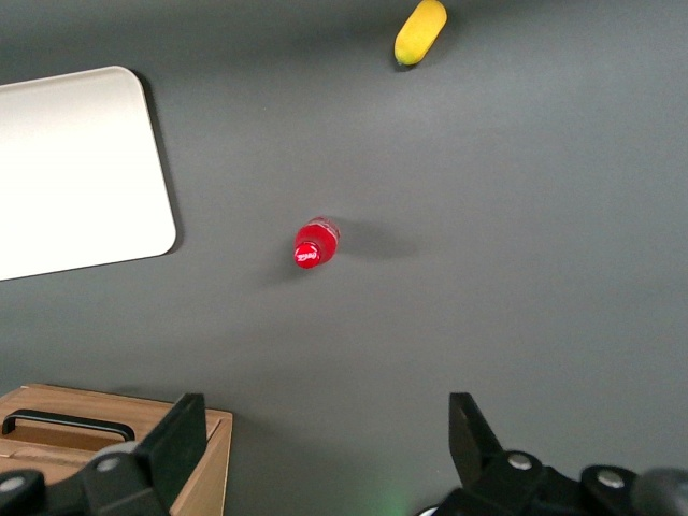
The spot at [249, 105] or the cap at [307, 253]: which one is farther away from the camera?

The spot at [249, 105]

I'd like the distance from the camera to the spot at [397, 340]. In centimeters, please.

About 63.8cm

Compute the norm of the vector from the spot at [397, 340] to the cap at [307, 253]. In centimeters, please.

About 27.1cm

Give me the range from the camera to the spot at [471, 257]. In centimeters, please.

About 61.6cm

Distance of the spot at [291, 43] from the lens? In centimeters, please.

About 56.2cm

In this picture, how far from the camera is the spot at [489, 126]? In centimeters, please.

About 58.3cm

